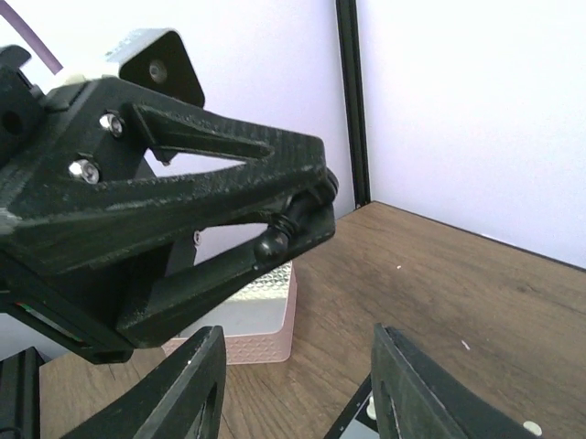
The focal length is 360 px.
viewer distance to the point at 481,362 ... 412 mm
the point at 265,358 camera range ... 460 mm
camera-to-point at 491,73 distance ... 550 mm
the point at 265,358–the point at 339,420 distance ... 130 mm
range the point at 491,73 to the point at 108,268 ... 621 mm
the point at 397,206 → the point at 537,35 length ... 419 mm
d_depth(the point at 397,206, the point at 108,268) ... 713 mm
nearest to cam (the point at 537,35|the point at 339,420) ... the point at 339,420
